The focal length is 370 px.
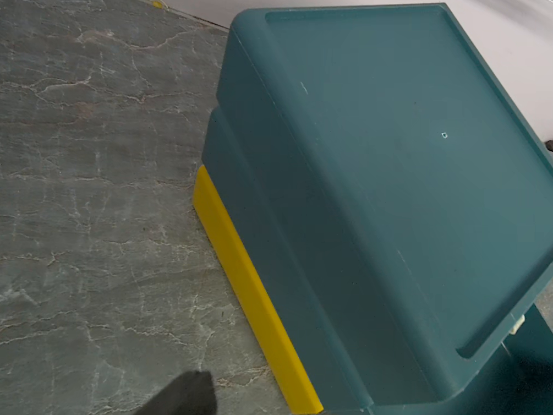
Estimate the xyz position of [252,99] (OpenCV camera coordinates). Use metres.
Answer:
(-0.011, -0.054, 0.206)

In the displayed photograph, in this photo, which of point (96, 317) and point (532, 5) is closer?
point (96, 317)

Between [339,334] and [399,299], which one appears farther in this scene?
[339,334]

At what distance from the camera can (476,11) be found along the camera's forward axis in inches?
17.57

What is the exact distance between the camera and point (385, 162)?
7.44 inches

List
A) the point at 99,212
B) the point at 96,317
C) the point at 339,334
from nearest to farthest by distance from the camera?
the point at 339,334, the point at 96,317, the point at 99,212

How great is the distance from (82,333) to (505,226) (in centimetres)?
31.5

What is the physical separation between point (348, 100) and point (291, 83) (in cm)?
3.3

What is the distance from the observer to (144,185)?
393 millimetres

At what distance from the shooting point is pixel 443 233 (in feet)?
0.593

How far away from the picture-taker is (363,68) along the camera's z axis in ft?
0.693

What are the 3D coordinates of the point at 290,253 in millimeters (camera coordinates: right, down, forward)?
(11, 25, 232)

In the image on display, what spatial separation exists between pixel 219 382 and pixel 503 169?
0.277m

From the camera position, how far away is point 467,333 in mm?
162

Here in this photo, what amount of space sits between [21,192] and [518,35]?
602 millimetres

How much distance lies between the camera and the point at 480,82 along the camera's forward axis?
0.798 feet

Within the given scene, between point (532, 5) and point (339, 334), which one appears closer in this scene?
point (339, 334)

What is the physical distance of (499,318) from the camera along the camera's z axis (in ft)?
0.550

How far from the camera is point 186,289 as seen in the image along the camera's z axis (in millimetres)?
364

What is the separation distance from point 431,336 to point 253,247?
150 millimetres

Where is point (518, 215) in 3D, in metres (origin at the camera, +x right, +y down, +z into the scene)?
(0.149, 0.006, 0.201)

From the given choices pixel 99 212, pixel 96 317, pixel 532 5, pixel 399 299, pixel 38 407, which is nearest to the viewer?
pixel 399 299

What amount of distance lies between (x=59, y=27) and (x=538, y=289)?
0.486 meters
